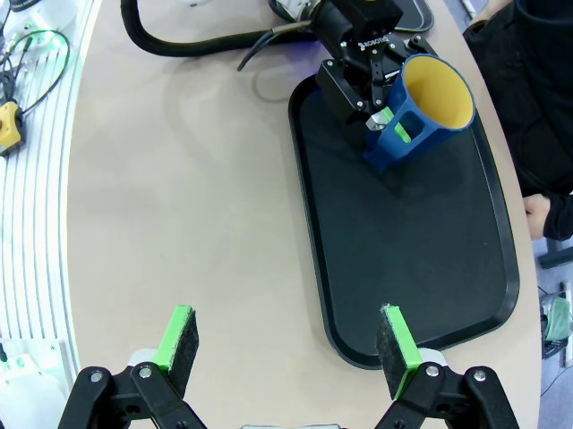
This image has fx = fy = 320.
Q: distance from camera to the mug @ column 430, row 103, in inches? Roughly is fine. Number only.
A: 12
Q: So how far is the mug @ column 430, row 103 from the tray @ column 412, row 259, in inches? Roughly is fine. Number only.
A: 7
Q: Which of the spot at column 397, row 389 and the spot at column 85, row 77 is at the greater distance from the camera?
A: spot at column 85, row 77
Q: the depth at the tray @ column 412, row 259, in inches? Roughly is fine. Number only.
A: 14
